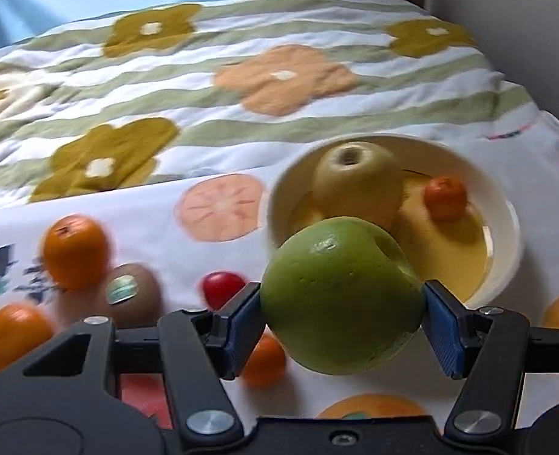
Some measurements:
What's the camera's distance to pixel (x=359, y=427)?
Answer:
Maybe 0.064 meters.
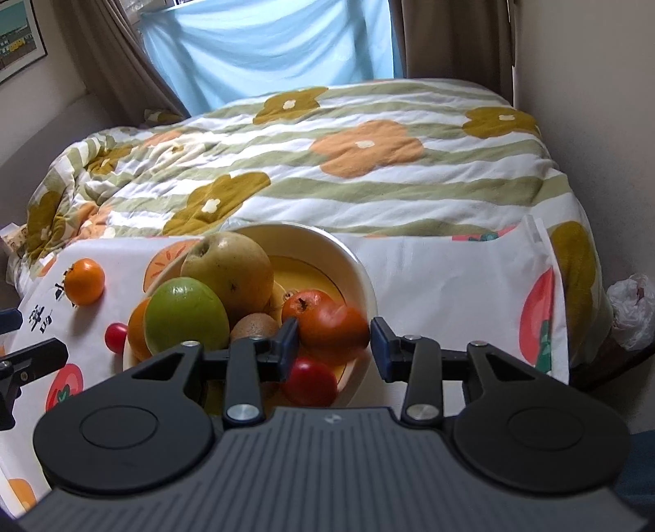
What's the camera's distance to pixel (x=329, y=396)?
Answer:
Maybe 0.156 meters.
